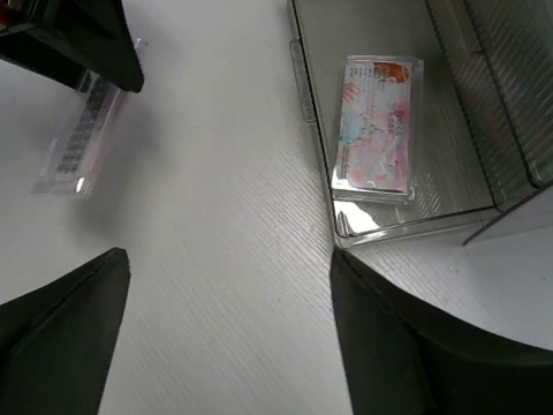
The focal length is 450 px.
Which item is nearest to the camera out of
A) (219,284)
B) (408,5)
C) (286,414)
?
(286,414)

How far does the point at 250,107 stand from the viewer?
386 mm

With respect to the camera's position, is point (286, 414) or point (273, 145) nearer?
point (286, 414)

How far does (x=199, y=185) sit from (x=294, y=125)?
0.093m

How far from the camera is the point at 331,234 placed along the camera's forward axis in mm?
347

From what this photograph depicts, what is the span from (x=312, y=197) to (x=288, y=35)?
0.155 m

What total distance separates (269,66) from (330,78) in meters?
0.055

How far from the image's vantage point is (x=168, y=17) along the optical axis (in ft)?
1.387

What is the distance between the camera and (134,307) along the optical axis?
0.341m

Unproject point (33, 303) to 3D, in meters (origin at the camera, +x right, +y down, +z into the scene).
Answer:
(-0.052, 0.021, 0.093)

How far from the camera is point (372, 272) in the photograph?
0.124 meters

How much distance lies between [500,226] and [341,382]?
0.147 meters

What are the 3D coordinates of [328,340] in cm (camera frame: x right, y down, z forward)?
(3.7, 9.5, 32.3)

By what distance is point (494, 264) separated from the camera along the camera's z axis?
1.082 feet

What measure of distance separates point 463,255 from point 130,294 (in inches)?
9.88

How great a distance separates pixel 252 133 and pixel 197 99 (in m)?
0.061

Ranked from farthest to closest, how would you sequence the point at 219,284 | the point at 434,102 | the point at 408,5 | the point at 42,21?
1. the point at 408,5
2. the point at 434,102
3. the point at 219,284
4. the point at 42,21

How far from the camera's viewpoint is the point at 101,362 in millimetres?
122

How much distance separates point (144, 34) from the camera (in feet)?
1.377

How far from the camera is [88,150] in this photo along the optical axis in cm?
28.6

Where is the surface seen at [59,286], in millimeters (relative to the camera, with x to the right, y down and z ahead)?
(-52, 19, 105)

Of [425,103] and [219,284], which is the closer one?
[219,284]

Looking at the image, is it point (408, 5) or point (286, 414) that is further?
point (408, 5)
